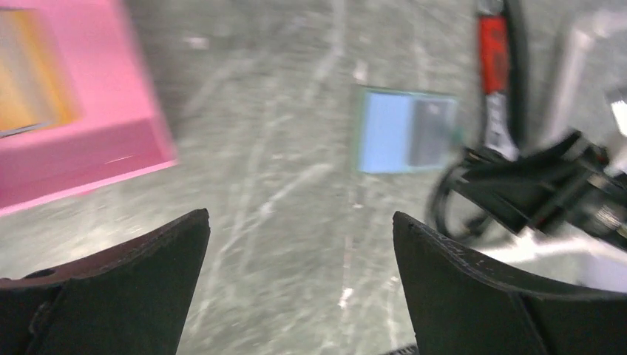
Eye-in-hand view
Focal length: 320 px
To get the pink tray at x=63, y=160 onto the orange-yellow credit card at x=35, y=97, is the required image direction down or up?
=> up
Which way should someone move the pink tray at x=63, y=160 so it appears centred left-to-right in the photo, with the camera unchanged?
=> right
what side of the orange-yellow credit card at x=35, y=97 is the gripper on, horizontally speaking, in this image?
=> right
